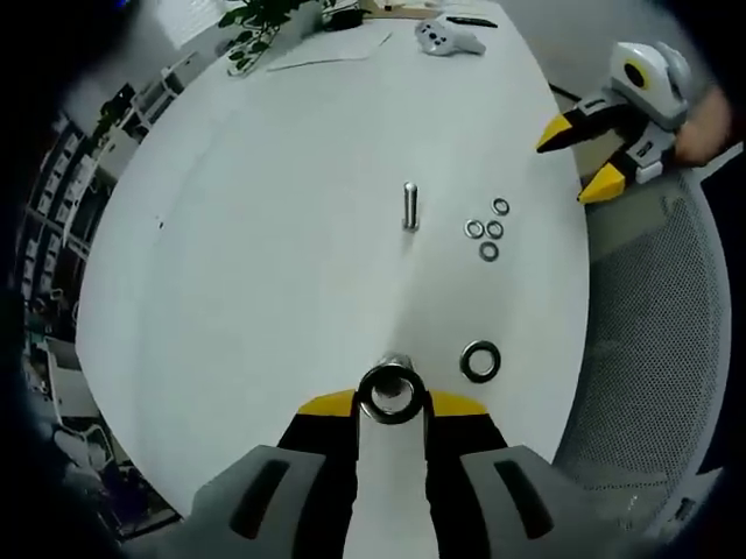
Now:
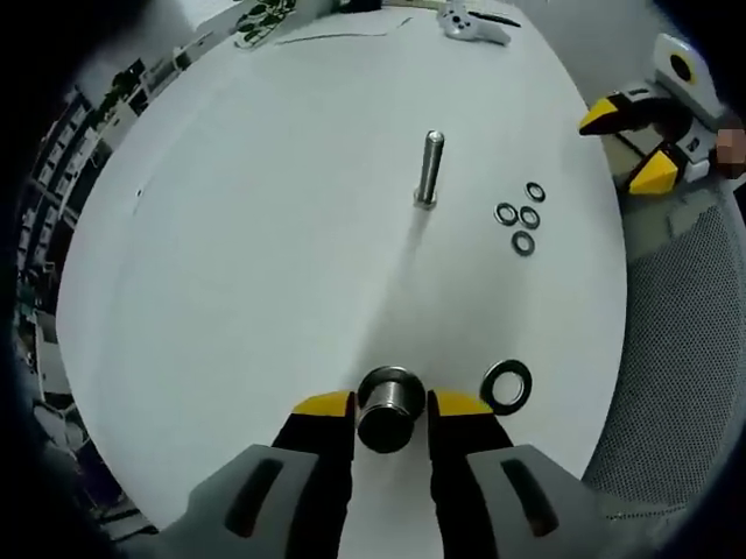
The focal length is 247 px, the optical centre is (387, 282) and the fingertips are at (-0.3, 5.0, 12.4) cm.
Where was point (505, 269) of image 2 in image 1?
[476, 276]
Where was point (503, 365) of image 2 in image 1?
[478, 347]
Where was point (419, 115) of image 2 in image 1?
[401, 147]
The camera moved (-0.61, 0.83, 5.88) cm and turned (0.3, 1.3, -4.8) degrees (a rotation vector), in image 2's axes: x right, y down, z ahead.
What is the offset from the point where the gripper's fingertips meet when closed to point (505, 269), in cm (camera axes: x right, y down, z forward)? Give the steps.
In image 1: (476, 276)
Lens distortion: too large to triangulate
Depth ≈ 15.1 cm
Right of the camera ≈ 7.8 cm
Down from the camera ≈ -0.9 cm
Offset = (right, down, depth) − fingertips = (7.8, -0.9, 15.1) − (-0.3, 5.0, 12.4) = (8.1, -5.9, 2.7) cm
Between the fingers? no
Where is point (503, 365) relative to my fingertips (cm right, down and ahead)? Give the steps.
In image 1: (478, 347)
Lens distortion: too large to triangulate
Depth ≈ 13.5 cm
Right of the camera ≈ 7.2 cm
Down from the camera ≈ 5.2 cm
Offset = (right, down, depth) − fingertips = (7.2, 5.2, 13.5) − (-0.3, 5.0, 12.4) = (7.5, 0.2, 1.1) cm
Between the fingers? no
